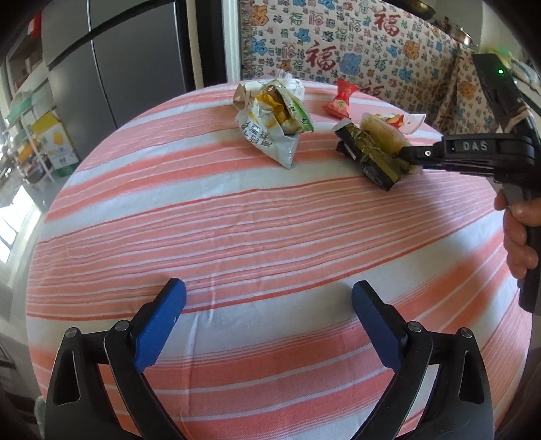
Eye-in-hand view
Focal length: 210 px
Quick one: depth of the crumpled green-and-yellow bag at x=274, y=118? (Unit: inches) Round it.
7 in.
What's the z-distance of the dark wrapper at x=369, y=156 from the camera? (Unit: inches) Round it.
6 in.
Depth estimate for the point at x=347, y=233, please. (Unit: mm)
131 mm.
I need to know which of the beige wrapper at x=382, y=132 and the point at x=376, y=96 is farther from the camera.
The point at x=376, y=96.
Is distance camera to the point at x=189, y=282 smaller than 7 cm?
No.
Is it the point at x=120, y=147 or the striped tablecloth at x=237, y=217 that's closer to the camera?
The striped tablecloth at x=237, y=217.
